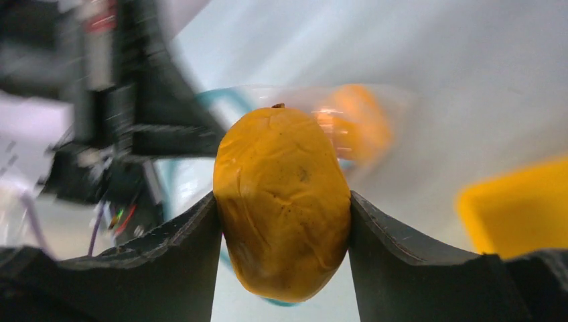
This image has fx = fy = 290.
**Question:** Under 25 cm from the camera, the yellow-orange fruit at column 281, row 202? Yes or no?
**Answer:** yes

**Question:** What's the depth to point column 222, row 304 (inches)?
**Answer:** 15.0 in

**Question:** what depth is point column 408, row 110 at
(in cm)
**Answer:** 33.9 cm

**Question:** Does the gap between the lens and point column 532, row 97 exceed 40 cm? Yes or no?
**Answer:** no

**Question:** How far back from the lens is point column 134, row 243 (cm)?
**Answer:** 8.1 cm

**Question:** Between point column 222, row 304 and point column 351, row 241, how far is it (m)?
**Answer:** 0.315 m

